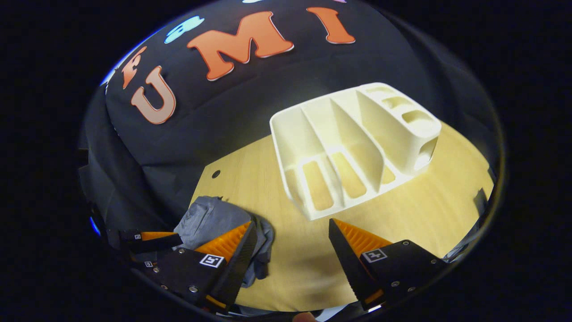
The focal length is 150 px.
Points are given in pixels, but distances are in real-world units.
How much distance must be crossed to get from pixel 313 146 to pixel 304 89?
32.4cm

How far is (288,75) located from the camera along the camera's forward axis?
0.47 m

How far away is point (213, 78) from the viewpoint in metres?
0.41

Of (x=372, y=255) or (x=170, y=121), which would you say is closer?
(x=372, y=255)

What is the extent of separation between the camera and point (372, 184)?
0.920 feet

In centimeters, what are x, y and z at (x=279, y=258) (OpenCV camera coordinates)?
(-1.6, 22.8, 24.7)

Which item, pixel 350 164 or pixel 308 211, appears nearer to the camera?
pixel 308 211

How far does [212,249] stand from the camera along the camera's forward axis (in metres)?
0.08

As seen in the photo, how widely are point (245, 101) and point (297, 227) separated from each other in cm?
55.8

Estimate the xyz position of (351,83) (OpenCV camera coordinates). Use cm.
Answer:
(30.2, -42.7, 51.7)

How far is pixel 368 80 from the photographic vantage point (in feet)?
1.64

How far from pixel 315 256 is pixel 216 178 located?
1.854ft

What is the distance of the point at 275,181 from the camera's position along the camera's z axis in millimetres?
436

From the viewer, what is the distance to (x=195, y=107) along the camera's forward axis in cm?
48.9

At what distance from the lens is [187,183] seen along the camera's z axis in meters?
0.76

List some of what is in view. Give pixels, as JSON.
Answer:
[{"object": "schoolbag", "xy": [209, 219]}]

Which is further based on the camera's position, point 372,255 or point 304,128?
point 304,128

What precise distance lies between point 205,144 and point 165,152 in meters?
0.28
